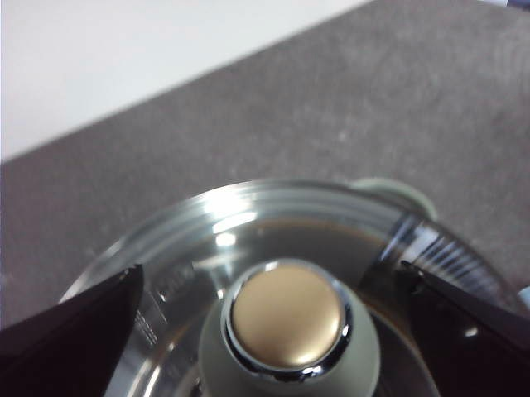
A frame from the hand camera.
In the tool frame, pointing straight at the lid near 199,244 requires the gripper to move down.
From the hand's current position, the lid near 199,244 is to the left.
